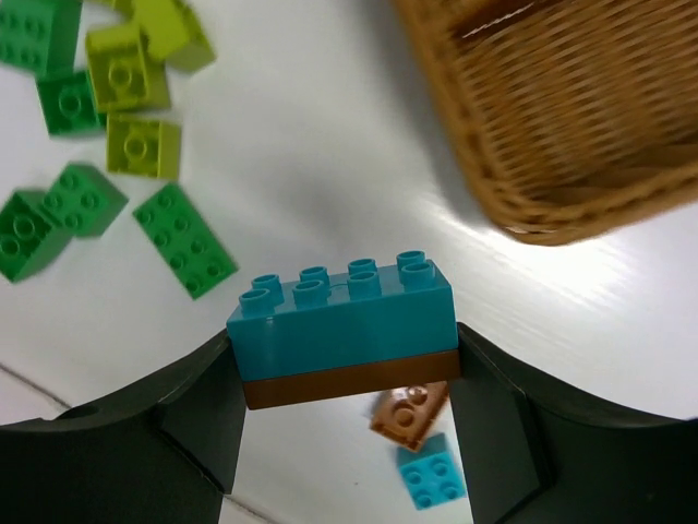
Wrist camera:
The true width of the lime-yellow lego located at (129, 81) is 36 mm.
When the cyan brick located at (369, 313) and the lime-yellow lego located at (129, 81) are compared by camera distance, the farther is the lime-yellow lego.
The distance from the camera to the lime brick located at (144, 146) is 230 mm.
